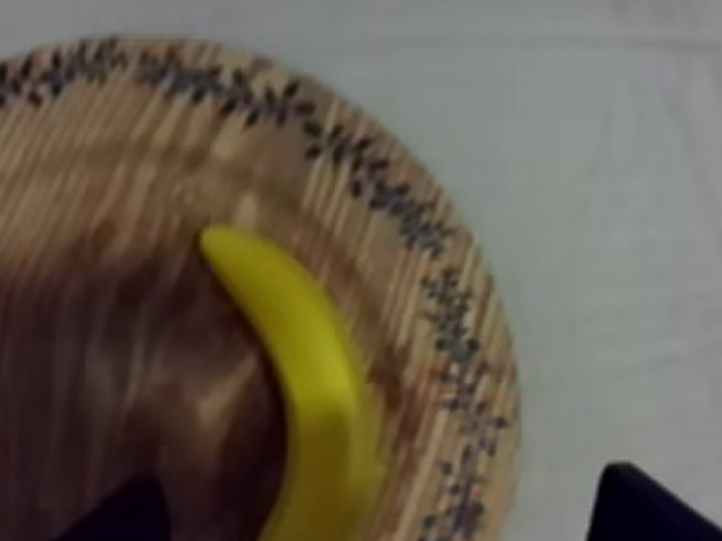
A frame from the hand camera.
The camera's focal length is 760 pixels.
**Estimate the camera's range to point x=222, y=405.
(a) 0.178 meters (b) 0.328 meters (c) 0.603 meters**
b

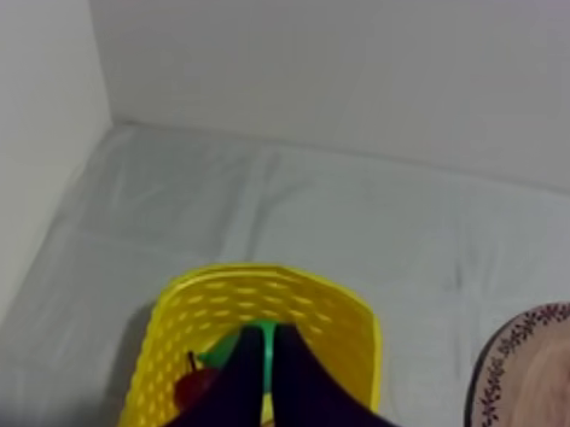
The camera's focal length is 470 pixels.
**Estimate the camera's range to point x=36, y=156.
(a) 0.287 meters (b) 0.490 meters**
b

